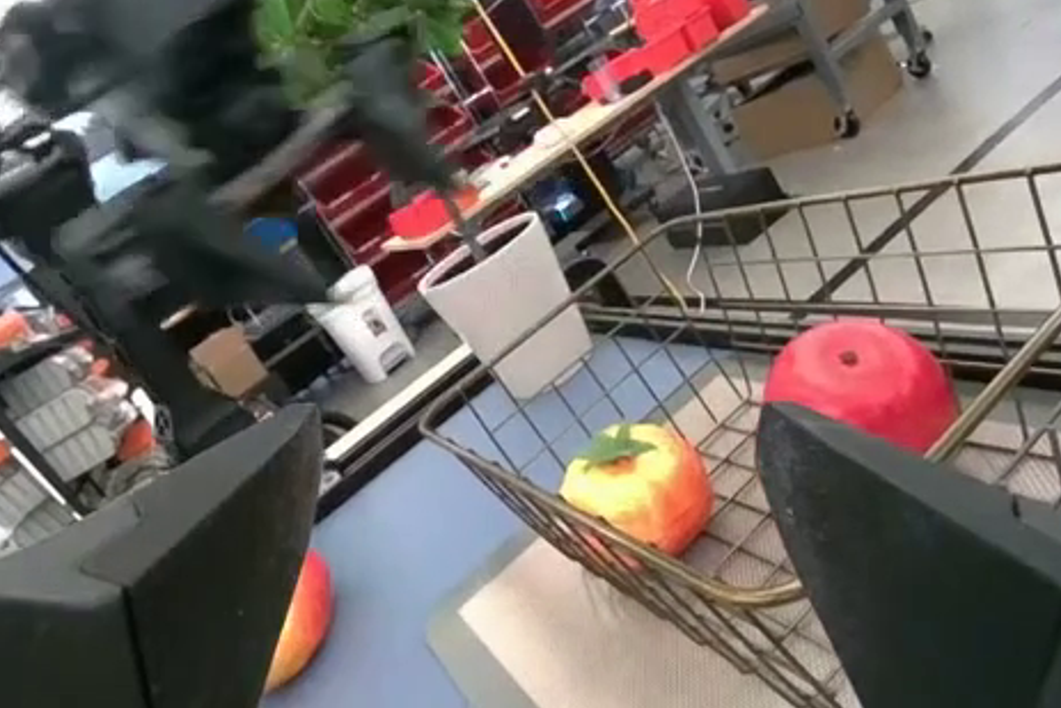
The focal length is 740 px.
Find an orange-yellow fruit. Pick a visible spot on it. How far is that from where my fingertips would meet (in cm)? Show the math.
Where the fingertips would meet: at (537, 430), depth ~ 10.9 cm
Orange-yellow fruit: at (633, 477), depth ~ 37.1 cm
Ahead = object depth - fingertip depth = 37.1 - 10.9 = 26.2 cm
Right of the fingertips ~ 7.4 cm
Down from the fingertips ~ 6.8 cm
Straight-line distance = sqrt(ahead**2 + right**2 + down**2) = sqrt(26.2**2 + 7.4**2 + 6.8**2) = 28.1 cm
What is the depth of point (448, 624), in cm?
45.2
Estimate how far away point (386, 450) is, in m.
0.732
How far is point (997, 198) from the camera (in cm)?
214.8
